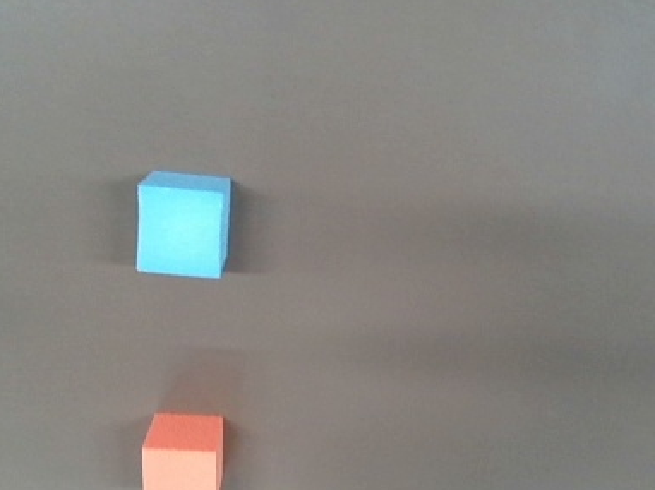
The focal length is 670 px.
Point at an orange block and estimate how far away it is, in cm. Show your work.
Pixel: (182, 448)
Edges: (143, 464), (222, 464)
Span in pixels = 222 − 143 = 79 px
Actual span ≈ 6.4 cm
Depth = focal length × actual span / span in pixels = 670 × 6.4 / 79 = 54.3 cm
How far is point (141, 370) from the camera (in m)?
0.569
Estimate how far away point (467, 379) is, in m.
0.578
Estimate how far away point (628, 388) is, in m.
0.585
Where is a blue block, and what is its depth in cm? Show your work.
Pixel: (182, 206)
Edges: (139, 222), (226, 227)
Span in pixels = √((226 − 139)² + (227 − 222)²) = 87 px
Actual span ≈ 6.1 cm
Depth = focal length × actual span / span in pixels = 670 × 6.1 / 87 = 47.0 cm
